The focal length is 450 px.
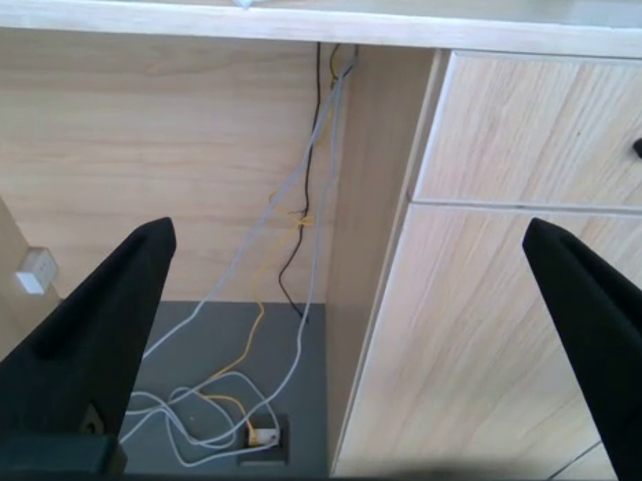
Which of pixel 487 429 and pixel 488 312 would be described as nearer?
pixel 488 312

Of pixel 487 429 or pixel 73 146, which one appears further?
pixel 73 146

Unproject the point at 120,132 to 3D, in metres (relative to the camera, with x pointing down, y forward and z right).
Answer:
(-0.215, 0.941, -0.400)

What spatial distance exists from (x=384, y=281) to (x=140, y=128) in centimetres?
69.1

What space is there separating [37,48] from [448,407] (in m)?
0.909

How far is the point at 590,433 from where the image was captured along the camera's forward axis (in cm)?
73.7

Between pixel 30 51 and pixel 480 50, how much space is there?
84.3cm

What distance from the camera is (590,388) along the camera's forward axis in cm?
10.0

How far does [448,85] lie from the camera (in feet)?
0.977

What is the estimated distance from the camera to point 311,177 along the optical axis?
1.003m

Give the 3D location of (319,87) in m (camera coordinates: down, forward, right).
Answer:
(-0.276, 0.851, 0.001)

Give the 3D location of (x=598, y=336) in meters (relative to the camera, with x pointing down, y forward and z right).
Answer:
(0.020, 0.098, 0.059)

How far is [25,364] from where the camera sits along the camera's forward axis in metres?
0.080

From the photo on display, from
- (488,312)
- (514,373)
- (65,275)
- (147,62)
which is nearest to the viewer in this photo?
(488,312)

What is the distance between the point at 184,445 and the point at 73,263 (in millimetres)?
556

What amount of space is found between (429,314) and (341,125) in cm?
51.8

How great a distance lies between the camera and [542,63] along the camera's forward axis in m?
0.288

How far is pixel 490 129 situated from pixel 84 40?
2.524 feet

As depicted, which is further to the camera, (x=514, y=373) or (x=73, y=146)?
(x=73, y=146)

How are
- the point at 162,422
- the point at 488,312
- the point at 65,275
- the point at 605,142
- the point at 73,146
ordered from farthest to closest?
the point at 65,275
the point at 162,422
the point at 73,146
the point at 488,312
the point at 605,142

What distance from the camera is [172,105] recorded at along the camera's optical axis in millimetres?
896

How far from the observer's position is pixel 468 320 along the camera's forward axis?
0.497m

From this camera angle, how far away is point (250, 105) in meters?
0.890
